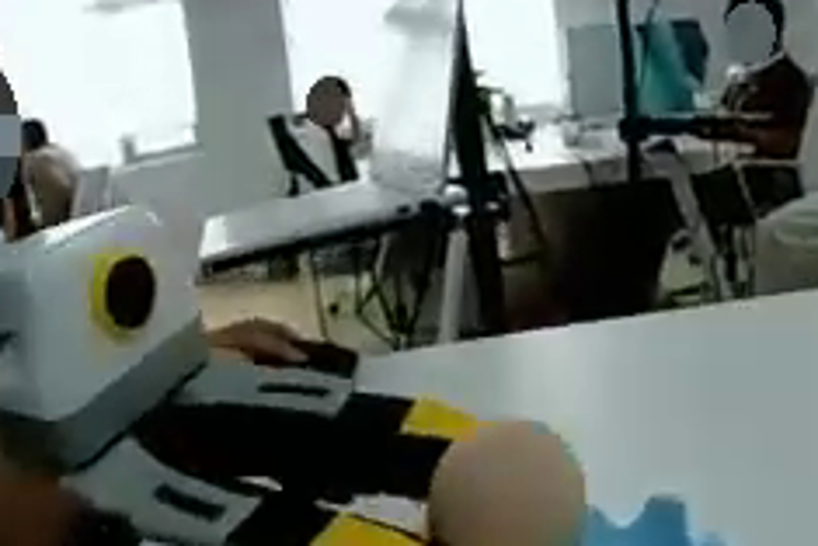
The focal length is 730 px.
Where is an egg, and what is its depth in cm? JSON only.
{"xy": [513, 481], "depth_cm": 18.6}
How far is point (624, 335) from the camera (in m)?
0.631
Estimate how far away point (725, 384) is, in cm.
51.0
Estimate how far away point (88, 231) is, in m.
0.200
